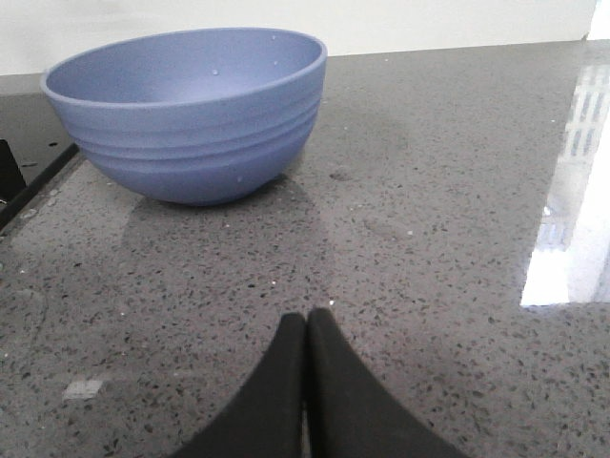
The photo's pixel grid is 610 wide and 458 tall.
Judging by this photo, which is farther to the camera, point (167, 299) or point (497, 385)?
point (167, 299)

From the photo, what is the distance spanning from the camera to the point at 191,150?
8.13 inches

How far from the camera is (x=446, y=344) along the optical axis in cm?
17.2

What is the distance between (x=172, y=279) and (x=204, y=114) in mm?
76

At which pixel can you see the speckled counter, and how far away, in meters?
[428, 238], 0.228 meters

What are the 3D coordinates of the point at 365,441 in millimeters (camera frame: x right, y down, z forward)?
(8, 30, 63)

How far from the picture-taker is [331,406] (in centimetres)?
7.3

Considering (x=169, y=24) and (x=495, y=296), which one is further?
(x=169, y=24)

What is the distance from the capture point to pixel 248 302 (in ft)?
0.646

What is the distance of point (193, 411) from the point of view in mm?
155

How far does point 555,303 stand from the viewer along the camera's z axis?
0.615 ft

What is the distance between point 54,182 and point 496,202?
0.270 m

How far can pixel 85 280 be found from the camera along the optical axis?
21.6cm

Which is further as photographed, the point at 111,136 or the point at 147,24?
the point at 147,24

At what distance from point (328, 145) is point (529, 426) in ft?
0.726

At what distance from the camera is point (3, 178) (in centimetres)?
29.8

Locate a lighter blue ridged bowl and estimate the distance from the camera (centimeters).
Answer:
(185,115), 19.4 centimeters

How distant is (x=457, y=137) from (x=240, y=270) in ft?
0.630

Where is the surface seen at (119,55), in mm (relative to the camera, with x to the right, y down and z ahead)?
(-115, -100, 287)
